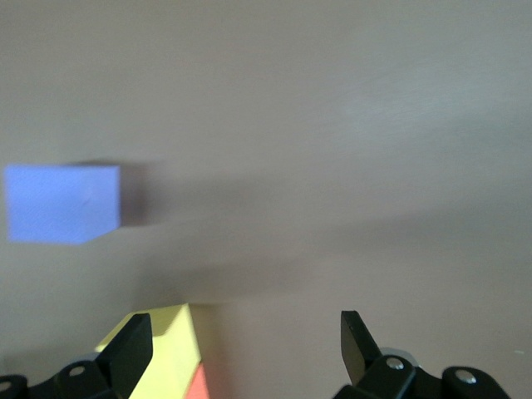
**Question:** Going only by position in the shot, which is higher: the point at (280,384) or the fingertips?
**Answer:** The fingertips

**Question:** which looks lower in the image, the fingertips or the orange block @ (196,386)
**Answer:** The orange block @ (196,386)

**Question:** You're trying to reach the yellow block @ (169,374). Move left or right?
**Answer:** Left

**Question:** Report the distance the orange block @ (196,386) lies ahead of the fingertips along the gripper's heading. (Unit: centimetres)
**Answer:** 13.2 centimetres

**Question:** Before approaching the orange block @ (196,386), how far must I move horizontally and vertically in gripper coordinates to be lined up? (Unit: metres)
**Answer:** 0.057 metres left; 0.137 metres down

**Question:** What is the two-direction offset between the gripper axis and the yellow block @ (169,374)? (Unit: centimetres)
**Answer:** 7.0 centimetres left; 9.4 centimetres down

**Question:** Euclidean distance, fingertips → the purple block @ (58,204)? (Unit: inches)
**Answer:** 7.2 inches

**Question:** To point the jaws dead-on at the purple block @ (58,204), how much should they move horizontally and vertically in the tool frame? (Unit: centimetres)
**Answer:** 15.1 centimetres left; 4.7 centimetres up

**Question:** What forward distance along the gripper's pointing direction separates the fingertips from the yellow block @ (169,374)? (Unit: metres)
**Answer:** 0.089 metres

